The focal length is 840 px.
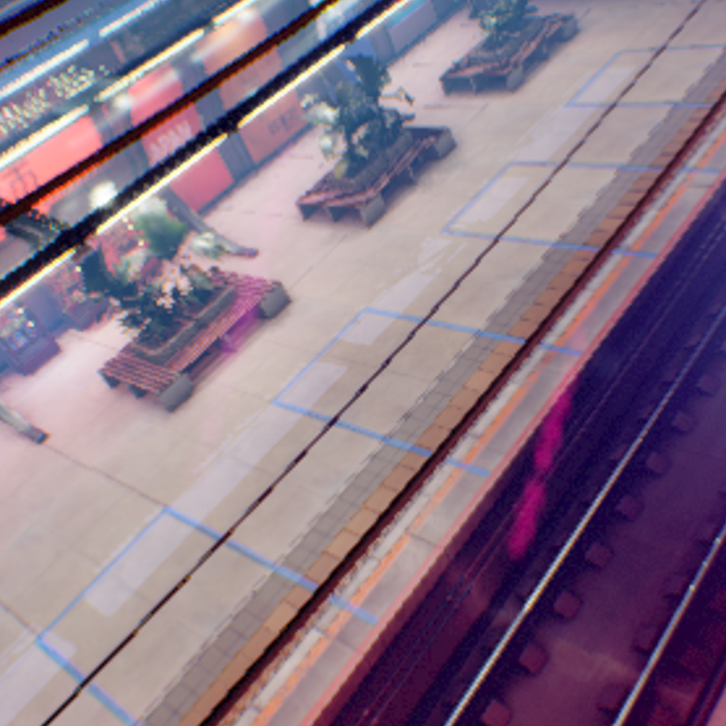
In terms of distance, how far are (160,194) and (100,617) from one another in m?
13.0

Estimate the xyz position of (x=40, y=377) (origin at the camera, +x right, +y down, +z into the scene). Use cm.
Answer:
(-822, 38, 2218)

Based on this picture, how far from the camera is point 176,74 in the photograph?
2465 centimetres

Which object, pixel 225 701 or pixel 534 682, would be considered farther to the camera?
pixel 534 682

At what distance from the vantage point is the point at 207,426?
57.5 feet

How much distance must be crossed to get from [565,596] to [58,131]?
10.0 metres

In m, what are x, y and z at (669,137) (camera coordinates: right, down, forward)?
(7.27, -5.32, 19.30)

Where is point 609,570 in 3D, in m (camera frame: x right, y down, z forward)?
(3.85, 3.21, 12.62)

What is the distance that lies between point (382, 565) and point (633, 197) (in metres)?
10.1

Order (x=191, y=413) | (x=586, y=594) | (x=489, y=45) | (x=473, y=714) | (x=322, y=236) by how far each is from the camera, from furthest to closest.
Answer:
(x=489, y=45) > (x=322, y=236) > (x=191, y=413) > (x=586, y=594) > (x=473, y=714)

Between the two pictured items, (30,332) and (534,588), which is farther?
(30,332)

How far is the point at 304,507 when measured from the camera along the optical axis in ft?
47.6

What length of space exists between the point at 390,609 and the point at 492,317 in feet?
22.1

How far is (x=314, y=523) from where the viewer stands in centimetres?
1416

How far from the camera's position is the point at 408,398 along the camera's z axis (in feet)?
51.4

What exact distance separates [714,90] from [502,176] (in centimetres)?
558

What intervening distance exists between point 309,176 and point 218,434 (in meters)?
11.1

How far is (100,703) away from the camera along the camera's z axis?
13.0 metres

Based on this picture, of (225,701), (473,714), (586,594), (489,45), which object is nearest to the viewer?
(225,701)

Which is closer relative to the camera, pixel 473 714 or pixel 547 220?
pixel 473 714

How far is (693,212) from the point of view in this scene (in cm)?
1669

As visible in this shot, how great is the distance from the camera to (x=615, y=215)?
17700mm

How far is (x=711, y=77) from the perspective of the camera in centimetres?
2076
